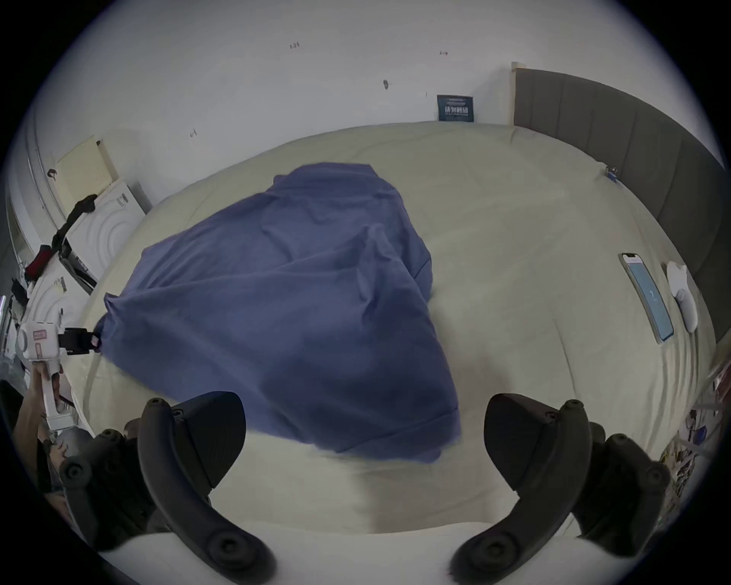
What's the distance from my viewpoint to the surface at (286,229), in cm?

roughly 27.0 cm

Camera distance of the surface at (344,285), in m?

roughly 0.195 m

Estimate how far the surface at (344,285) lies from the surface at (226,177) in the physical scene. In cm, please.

roughly 74.3 cm

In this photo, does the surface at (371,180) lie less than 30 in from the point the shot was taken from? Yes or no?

yes

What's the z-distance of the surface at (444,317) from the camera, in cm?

roughly 16.4 cm

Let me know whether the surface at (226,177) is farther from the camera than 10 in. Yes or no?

yes

